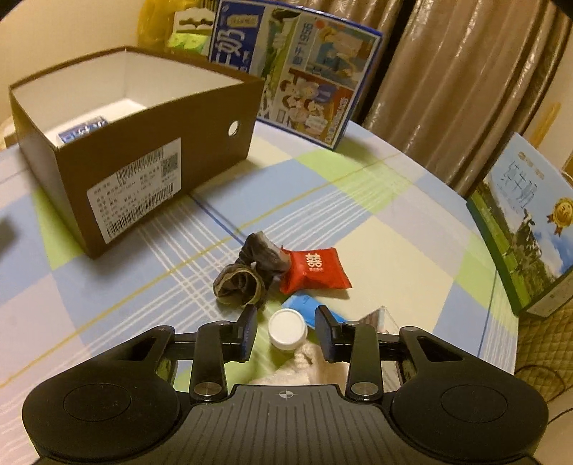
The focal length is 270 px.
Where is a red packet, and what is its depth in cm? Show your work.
Pixel: (313, 268)
Endpoints: (315, 249), (316, 288)
Span in pixels = √((316 - 315)² + (288 - 249)²) = 39 px
True span ≈ 3.6 cm
Distance = focal length · true span / span in pixels = 270 · 3.6 / 39 = 24.9 cm
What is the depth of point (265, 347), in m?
0.200
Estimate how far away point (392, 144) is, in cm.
136.5
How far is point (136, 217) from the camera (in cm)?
22.7
